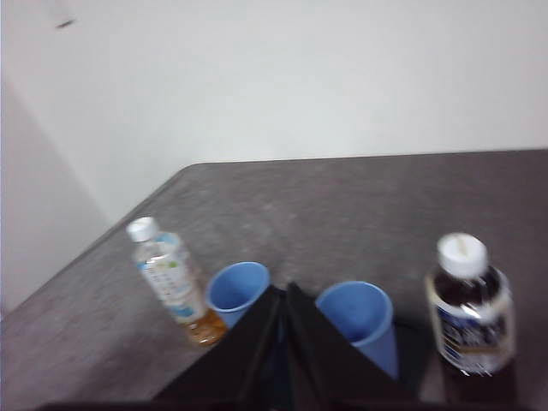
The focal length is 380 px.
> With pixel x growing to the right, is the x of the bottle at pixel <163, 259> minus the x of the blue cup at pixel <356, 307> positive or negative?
negative
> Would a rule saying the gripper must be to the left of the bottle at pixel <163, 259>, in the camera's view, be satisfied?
no
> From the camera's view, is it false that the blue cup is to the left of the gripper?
yes
